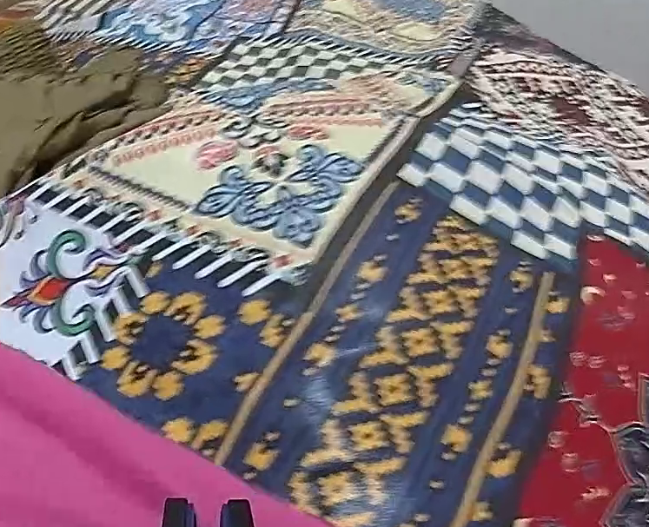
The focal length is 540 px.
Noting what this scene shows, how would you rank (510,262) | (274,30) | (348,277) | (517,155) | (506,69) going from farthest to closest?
(274,30)
(506,69)
(517,155)
(510,262)
(348,277)

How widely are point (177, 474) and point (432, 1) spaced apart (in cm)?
60.9

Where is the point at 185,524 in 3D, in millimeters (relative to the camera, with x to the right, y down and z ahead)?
(-27, 53, 98)

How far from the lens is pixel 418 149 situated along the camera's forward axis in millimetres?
243

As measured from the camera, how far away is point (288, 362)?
165 mm

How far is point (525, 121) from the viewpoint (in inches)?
13.81

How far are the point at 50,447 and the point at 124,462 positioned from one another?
21 mm

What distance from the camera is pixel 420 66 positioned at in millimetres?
398

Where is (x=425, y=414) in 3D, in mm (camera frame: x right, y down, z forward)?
(32, 44, 158)

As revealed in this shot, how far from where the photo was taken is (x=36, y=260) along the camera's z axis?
19.7 centimetres

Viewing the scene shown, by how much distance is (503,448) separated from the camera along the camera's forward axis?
0.156m

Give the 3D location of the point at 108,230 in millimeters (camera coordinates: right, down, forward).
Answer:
(-85, -15, 203)

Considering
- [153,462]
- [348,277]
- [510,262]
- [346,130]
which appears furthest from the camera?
[346,130]

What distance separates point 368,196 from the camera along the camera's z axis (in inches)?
8.23

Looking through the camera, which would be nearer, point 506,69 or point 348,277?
point 348,277

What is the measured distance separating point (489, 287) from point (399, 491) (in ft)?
0.280

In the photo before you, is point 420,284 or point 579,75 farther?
point 579,75

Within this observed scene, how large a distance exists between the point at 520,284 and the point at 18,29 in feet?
1.369

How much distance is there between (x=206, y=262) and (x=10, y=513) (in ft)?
0.368

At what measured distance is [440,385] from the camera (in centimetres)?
16.4

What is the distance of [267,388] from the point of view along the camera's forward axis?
0.159 m

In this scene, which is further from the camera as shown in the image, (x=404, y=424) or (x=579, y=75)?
(x=579, y=75)

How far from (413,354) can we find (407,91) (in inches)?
7.83
